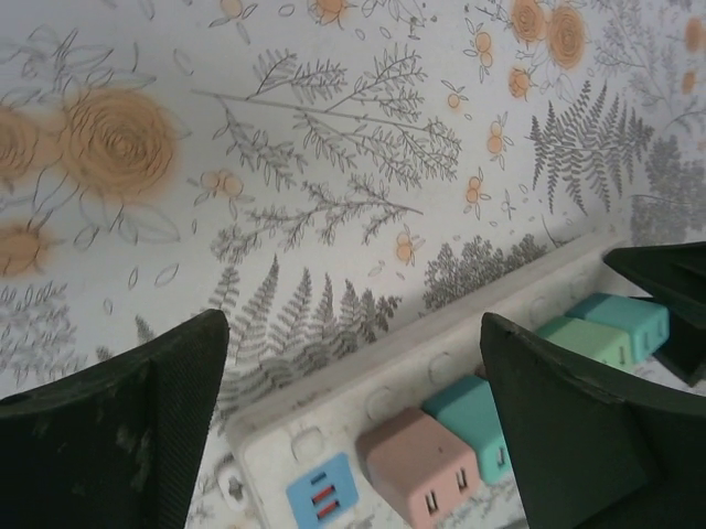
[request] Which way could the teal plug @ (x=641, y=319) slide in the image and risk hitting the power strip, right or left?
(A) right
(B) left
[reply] B
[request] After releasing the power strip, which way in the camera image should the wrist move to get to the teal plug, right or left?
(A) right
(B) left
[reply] A
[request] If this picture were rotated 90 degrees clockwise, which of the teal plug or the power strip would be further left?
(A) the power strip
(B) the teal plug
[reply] A
